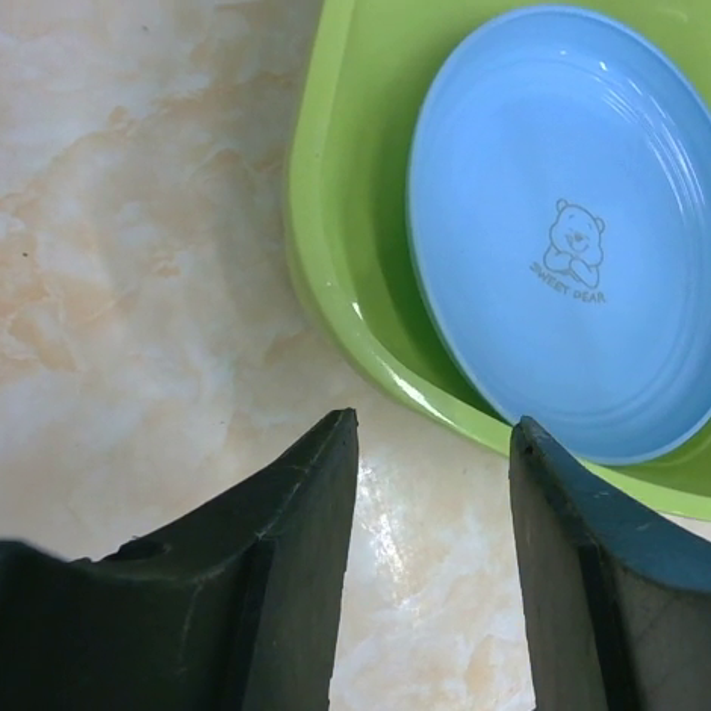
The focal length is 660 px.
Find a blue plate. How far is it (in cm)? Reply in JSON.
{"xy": [578, 235], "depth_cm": 30.0}
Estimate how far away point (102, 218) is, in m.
0.21
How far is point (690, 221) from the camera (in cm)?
32.5
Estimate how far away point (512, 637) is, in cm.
27.5
